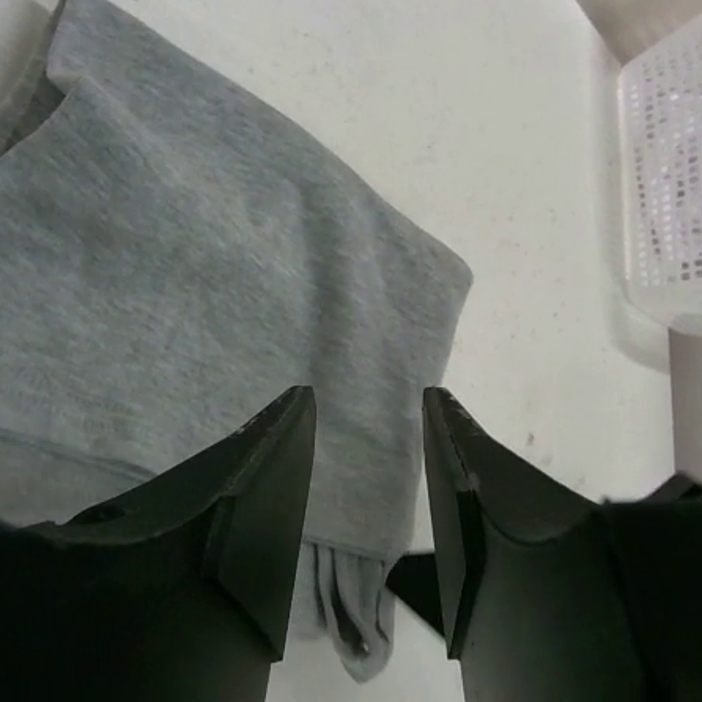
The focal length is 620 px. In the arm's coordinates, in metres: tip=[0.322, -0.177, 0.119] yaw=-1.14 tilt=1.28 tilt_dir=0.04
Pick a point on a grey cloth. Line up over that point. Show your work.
Grey cloth: pixel (150, 257)
Spot straight below the gripper: (156, 418)
Error right in the image ≈ -0.019 m
Error up in the image ≈ 0.047 m
Image right, in the arm's axes = (cos(yaw), sin(yaw)) = (cos(-1.14), sin(-1.14)) = (0.418, -0.909)
Image up, in the arm's axes = (-sin(yaw), cos(yaw)) = (0.909, 0.418)
Move = error right × image right + error up × image up = -0.019 × (0.418, -0.909) + 0.047 × (0.909, 0.418) = (0.035, 0.037) m
Target = tip + move = (0.322, -0.177) + (0.035, 0.037) = (0.357, -0.140) m
Distance to move = √(0.035² + 0.037²) = 0.051 m
Already lined up (within 0.02 m)? 0.051 ≥ 0.02, so no
